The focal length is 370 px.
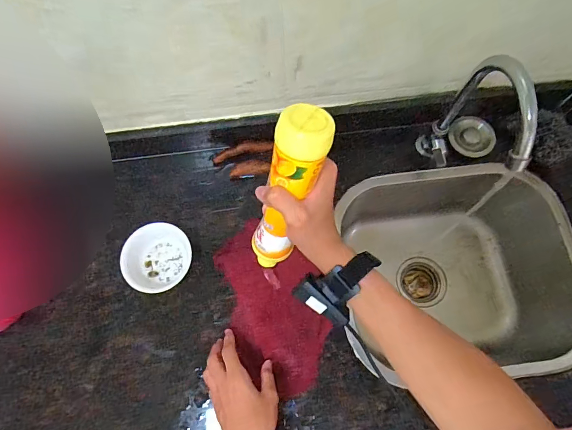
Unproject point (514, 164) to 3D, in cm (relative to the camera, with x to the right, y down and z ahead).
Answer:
(27.4, -6.0, 43.9)

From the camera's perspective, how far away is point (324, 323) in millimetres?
600

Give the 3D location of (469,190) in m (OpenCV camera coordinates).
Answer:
(0.373, -0.050, 0.745)

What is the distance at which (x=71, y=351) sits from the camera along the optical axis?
58.4 cm

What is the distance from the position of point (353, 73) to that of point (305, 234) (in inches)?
12.15

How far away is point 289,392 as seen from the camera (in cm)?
57.7

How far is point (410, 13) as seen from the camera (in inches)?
18.51

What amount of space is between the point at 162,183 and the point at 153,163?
0.039 meters

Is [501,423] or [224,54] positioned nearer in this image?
[501,423]

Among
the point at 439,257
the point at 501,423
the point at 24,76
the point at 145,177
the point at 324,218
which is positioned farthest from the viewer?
the point at 439,257

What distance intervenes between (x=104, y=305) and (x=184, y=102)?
1.180 ft

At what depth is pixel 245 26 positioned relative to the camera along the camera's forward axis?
0.476 m

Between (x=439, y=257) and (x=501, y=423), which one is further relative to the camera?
(x=439, y=257)

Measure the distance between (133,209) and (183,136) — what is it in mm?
161

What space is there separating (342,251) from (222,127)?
380mm

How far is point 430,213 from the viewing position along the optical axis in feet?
2.653

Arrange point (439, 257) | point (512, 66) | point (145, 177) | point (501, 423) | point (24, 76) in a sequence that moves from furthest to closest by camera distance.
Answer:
point (439, 257)
point (145, 177)
point (24, 76)
point (512, 66)
point (501, 423)

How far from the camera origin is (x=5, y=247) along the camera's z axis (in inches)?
29.62

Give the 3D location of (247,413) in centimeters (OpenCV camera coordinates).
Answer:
(-4.8, 24.8, 45.7)

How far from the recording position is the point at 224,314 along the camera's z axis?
0.602 meters

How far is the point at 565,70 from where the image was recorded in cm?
63.9

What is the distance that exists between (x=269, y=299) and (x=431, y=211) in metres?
0.426

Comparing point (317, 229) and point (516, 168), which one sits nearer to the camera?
point (317, 229)
